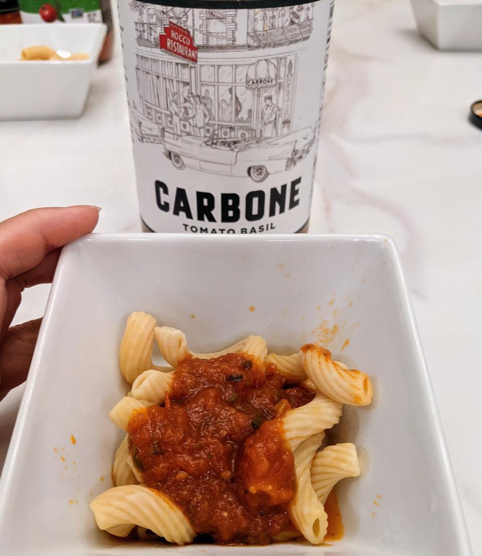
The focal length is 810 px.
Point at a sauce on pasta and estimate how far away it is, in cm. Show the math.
Location: (221, 447)
Opposite edges: (198, 359), (246, 542)
Size in the image = √((246 − 198)² + (542 − 359)²) = 189 px
Real size ≈ 6.2 cm
Depth = focal length × real size ÷ size in the image = 810 × 6.2 ÷ 189 = 26.6 cm
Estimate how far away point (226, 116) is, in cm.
29.6
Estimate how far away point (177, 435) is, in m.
0.267
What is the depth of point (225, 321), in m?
0.306
